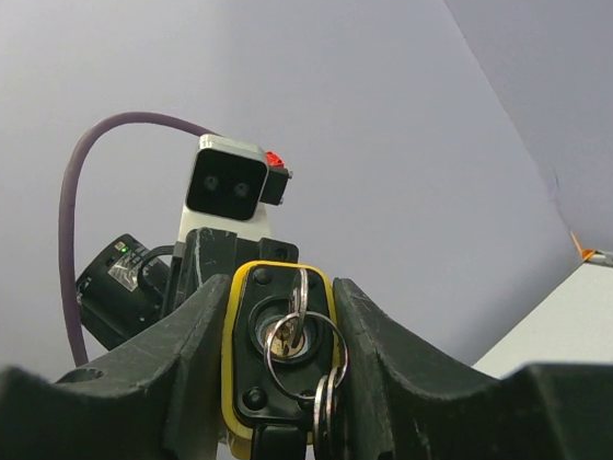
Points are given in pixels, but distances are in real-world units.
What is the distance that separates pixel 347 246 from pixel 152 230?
31.8 cm

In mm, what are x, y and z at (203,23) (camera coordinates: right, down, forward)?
(-154, -307, 701)

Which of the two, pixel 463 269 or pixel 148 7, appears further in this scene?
pixel 463 269

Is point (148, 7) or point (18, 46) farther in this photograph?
point (148, 7)

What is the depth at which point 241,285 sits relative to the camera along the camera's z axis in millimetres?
131

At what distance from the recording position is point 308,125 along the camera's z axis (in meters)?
0.767

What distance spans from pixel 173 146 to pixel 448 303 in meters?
0.557

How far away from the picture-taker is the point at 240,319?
122 millimetres

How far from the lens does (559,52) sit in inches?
28.29

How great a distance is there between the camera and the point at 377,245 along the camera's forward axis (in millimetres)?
826

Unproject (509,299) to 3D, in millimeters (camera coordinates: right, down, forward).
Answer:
(391, 134, 928)

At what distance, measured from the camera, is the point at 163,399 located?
7.0 cm

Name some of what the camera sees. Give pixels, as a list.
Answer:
- key ring (322,395)

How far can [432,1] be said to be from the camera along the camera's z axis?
0.822 m

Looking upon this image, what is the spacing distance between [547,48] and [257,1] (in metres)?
0.448

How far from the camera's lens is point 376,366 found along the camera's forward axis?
0.083 meters

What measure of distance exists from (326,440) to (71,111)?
0.673m
